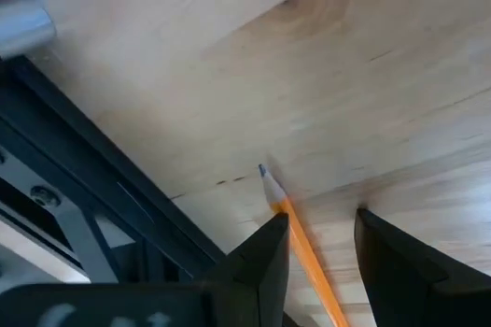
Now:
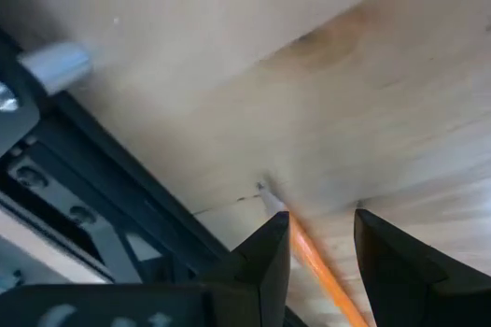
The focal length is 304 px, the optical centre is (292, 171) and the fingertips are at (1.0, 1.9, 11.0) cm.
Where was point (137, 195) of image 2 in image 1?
[109, 176]
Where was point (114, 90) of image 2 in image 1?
[80, 59]
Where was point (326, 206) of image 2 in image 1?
[317, 189]
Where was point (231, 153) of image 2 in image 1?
[215, 131]
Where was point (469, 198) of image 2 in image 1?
[461, 183]
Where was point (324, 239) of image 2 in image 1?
[310, 226]
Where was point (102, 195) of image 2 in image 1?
[69, 175]
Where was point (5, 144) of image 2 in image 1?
out of view
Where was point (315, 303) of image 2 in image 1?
[300, 294]
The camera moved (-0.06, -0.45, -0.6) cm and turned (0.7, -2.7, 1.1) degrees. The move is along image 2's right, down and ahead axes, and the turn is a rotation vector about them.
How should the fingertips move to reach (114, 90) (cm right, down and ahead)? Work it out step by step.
Same point in image 1: (80, 59)
Lens distortion: small
Without the rotation = (80, 59) rotated by (-0.7, 2.7, -1.1) degrees = (99, 70)
Shift in y = 70 - 90 = -20 px
Pixels from centre = 70 - 171 = -101 px
Depth = (focal length * move down - pixels from centre * move ahead) / shift = (304 * (-0.45) - (-101) * (-0.6)) / (-20) = (-136.8 - 60.6) / (-20) = -197.4 / (-20) = 9.9 cm
Right of the camera = (x - centre x) * depth / focal length = (114 - 292) * 9.9 / 304 = -5.8 cm
Down from the camera = (y - centre y) * depth / focal length = (90 - 171) * 9.9 / 304 = -2.6 cm
From the fingertips = (right, down, depth) - fingertips = (-5.8, -2.6, 9.9) - (1.0, 1.9, 11.0) = (-6.8, -4.5, -1.1) cm
Is that point where the fingertips would close? no
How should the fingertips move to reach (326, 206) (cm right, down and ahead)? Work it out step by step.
Same point in image 1: (317, 189)
Lens distortion: small, but the shift is too small to rely on once the turn is undone
Depth by eye ~ 10.4 cm
Right of the camera = (x - centre x) * depth / focal length = (326 - 292) * 10.4 / 304 = 1.2 cm
Down from the camera = (y - centre y) * depth / focal length = (206 - 171) * 10.4 / 304 = 1.2 cm
From the fingertips = (right, down, depth) - fingertips = (1.2, 1.2, 10.4) - (1.0, 1.9, 11.0) = (0.2, -0.7, -0.6) cm
Is that point where the fingertips would close? yes
